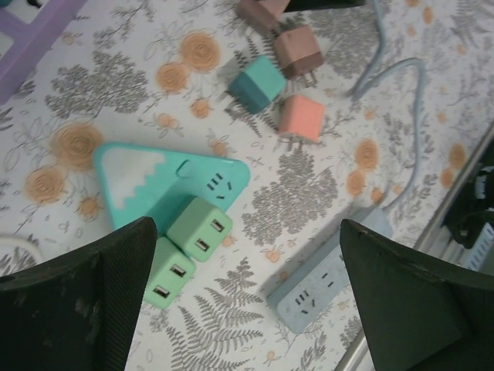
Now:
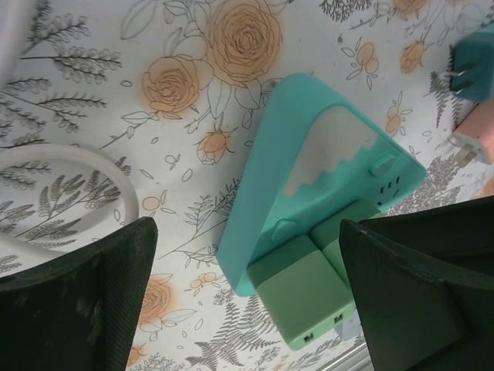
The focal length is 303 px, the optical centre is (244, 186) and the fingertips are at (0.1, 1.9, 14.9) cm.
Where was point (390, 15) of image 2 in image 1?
[166, 96]
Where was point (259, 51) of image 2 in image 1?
[90, 146]
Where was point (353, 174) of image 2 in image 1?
[166, 181]
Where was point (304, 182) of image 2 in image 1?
[126, 195]
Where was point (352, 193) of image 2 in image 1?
[180, 194]
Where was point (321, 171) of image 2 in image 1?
[135, 185]
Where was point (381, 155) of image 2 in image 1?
[181, 164]
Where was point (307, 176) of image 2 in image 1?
[126, 191]
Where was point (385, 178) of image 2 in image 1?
[203, 177]
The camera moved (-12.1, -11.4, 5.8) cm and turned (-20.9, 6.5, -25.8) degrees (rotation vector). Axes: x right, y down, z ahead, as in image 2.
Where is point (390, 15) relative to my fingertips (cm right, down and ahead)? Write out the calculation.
Same point in image 1: (166, 96)
Lens distortion: small
Without the rotation = (166, 96) rotated by (20.9, -6.5, 25.8) degrees = (196, -92)
Parallax in x = 196 - 390 = -194 px
Pixels from centre = 196 - 244 = -48 px
Depth = (focal length · move right - pixels from centre · move ahead) / parallax = (303 · (-12.1) - (-48) · 5.8) / (-194) = (-3666.3 - (-278.4)) / (-194) = -3387.9 / (-194) = 17.5 cm
Right of the camera = (x - centre x) · depth / focal length = (390 - 244) · 17.5 / 303 = 8.4 cm
Down from the camera = (y - centre y) · depth / focal length = (15 - 186) · 17.5 / 303 = -9.9 cm
From the fingertips = (right, down, depth) - fingertips = (8.4, -9.9, 17.5) - (0.1, 1.9, 14.9) = (8.3, -11.8, 2.6) cm
If I closed now, would that point be between the fingertips? no
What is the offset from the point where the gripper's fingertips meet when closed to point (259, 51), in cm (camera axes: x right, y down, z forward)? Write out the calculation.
Same point in image 1: (90, 146)
Lens distortion: small
Without the rotation = (90, 146) rotated by (20.9, -6.5, 25.8) degrees = (82, -76)
Parallax in x = 82 - 259 = -177 px
Pixels from centre = 82 - 244 = -162 px
Depth = (focal length · move right - pixels from centre · move ahead) / parallax = (303 · (-12.1) - (-162) · 5.8) / (-177) = (-3666.3 - (-939.6)) / (-177) = -2726.7 / (-177) = 15.4 cm
Right of the camera = (x - centre x) · depth / focal length = (259 - 244) · 15.4 / 303 = 0.8 cm
Down from the camera = (y - centre y) · depth / focal length = (51 - 186) · 15.4 / 303 = -6.9 cm
From the fingertips = (right, down, depth) - fingertips = (0.8, -6.9, 15.4) - (0.1, 1.9, 14.9) = (0.7, -8.8, 0.5) cm
If I closed now, would that point be between the fingertips? no
